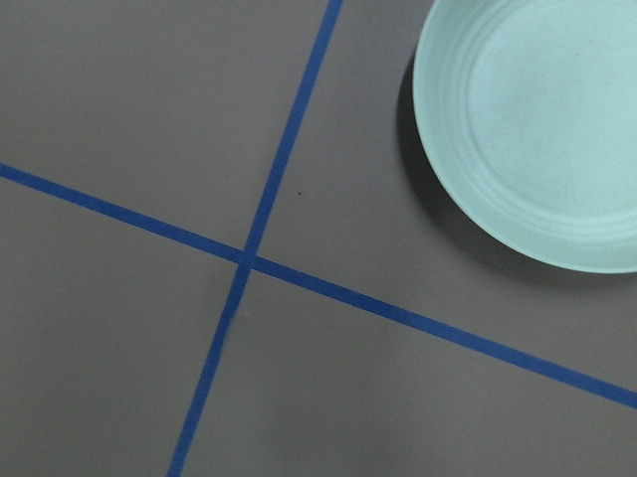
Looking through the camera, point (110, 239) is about 34.5 centimetres away.
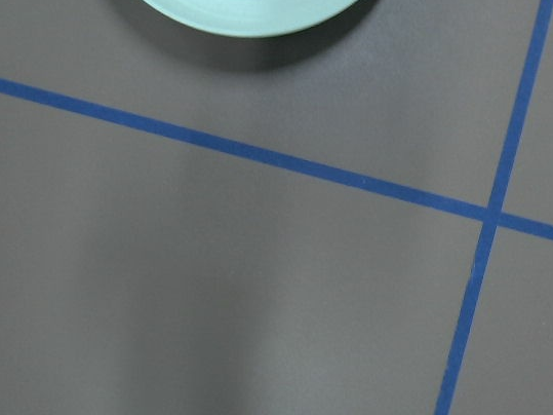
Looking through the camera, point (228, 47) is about 34.1 centimetres away.
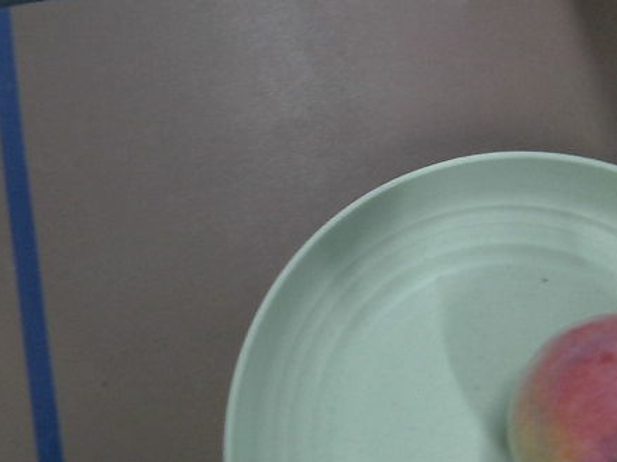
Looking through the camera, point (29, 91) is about 27.1 centimetres away.
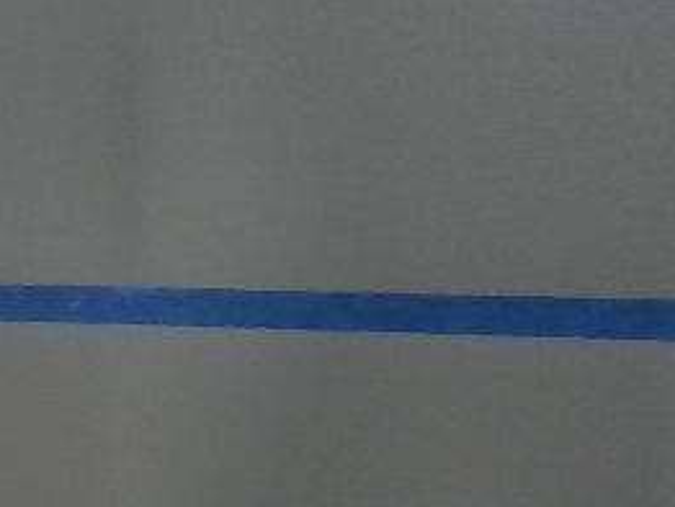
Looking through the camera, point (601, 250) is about 28.8 centimetres away.
